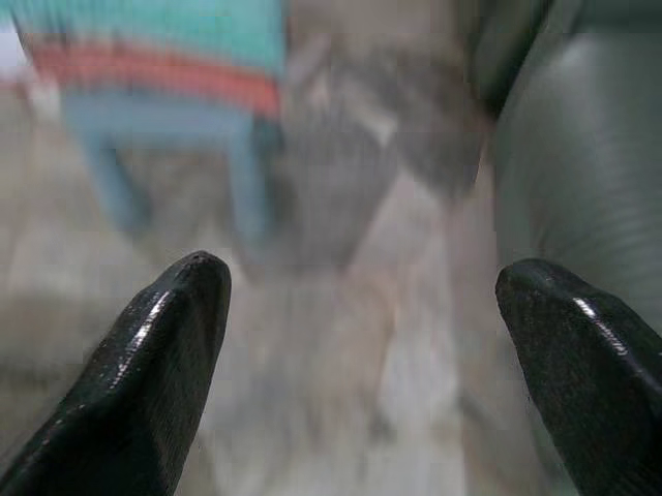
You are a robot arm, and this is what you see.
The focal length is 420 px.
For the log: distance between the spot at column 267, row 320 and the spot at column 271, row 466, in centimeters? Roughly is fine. 26 cm
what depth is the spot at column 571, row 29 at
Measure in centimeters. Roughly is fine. 65 cm
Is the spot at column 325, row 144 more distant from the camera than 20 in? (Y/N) Y
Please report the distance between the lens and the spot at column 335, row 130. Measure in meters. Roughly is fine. 1.13 m
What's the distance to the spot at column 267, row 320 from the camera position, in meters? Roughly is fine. 0.84 m
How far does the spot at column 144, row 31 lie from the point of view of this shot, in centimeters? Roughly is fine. 59 cm
